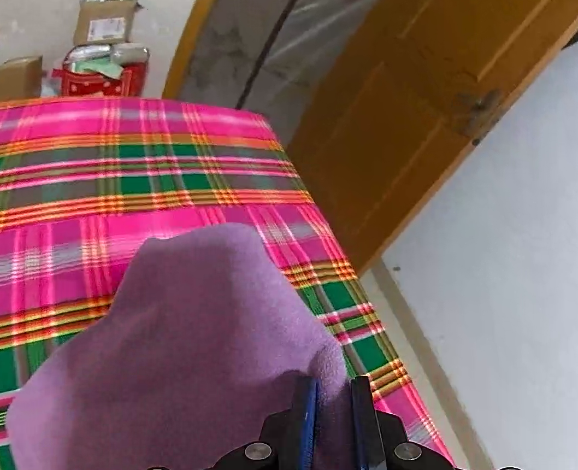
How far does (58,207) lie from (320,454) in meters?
0.358

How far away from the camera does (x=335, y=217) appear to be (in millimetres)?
1485

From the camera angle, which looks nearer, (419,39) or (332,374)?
(332,374)

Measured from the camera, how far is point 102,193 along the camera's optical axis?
34.7 centimetres

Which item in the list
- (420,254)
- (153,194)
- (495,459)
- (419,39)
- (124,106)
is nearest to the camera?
(153,194)

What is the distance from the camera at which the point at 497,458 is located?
890 mm

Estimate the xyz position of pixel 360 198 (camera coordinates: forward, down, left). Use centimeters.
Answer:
(133.8, -15.1, -28.5)

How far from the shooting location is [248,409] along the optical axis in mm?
116

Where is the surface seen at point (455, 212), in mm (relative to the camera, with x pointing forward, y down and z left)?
(1209, -109, -643)

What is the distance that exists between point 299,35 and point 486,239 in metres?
1.310

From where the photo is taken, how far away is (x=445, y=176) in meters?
0.979

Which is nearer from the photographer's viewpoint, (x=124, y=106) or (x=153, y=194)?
(x=153, y=194)

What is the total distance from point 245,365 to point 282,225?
1.028 feet

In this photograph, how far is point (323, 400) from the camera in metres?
0.106

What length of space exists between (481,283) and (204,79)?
5.125 feet

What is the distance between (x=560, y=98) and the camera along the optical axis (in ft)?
2.670

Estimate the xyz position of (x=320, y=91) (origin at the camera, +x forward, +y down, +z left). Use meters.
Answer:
(1.772, -0.813, -0.152)

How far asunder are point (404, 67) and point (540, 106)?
21.49 inches

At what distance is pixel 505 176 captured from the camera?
1015 mm

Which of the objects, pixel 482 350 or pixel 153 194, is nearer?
pixel 153 194

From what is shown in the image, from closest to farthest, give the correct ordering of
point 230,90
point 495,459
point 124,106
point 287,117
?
point 124,106 < point 495,459 < point 230,90 < point 287,117

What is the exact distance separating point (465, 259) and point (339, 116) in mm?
890

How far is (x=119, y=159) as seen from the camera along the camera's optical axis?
15.66 inches
